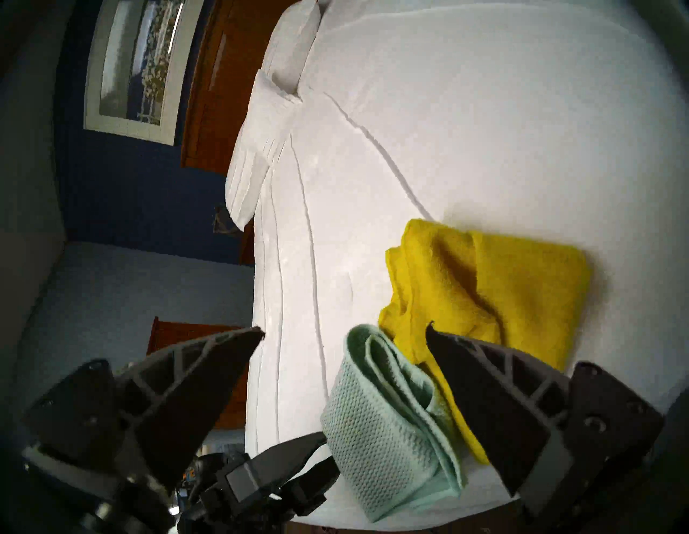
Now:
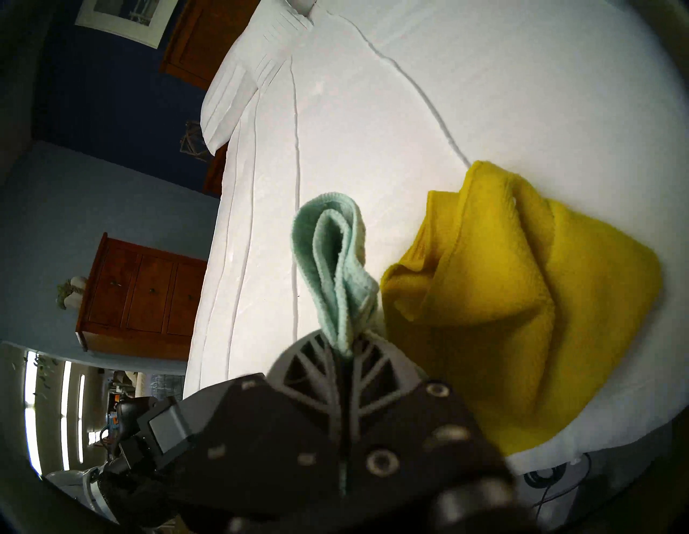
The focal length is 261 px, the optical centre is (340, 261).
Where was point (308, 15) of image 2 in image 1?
[296, 93]
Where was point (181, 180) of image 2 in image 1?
[218, 258]
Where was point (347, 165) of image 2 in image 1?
[344, 226]
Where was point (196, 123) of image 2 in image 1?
[222, 205]
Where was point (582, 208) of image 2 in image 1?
[514, 230]
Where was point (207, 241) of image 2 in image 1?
[250, 309]
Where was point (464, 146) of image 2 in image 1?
[420, 197]
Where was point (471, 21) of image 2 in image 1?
[414, 78]
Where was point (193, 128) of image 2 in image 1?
[221, 210]
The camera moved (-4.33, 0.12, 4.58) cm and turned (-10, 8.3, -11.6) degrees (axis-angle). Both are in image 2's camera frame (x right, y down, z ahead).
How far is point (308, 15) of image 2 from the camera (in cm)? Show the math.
In image 1: (296, 93)
Lens distortion: too large to triangulate
Depth ≈ 88.2 cm
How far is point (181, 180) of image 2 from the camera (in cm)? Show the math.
In image 1: (218, 258)
Lens distortion: too large to triangulate
Depth ≈ 240.2 cm
